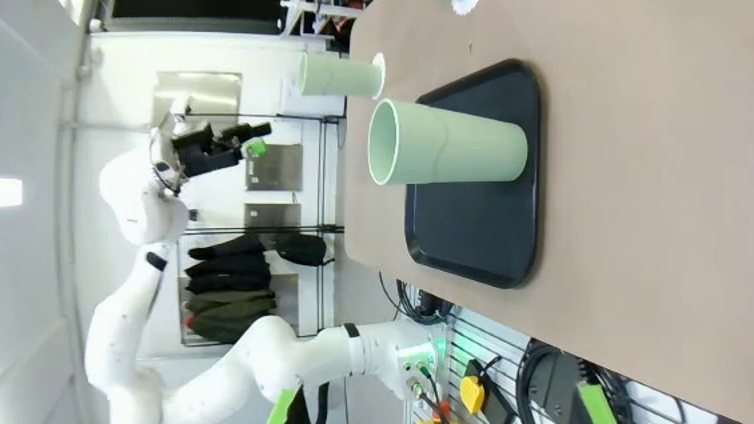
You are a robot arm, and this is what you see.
Planning a pinch grasp on the pale mint-green plastic cup near (421,144): how wide is it, in metres? Number only.
Answer:
0.073
How long would the pale mint-green plastic cup near (421,144) be if I held it up to a ruler, in metres? Number only.
Answer:
0.172
depth from camera for the black tray
Measure in metres. Number only.
Answer:
0.638
How far back from the lens is the pale mint-green plastic cup near (421,144), in metres? Number only.
Answer:
0.451
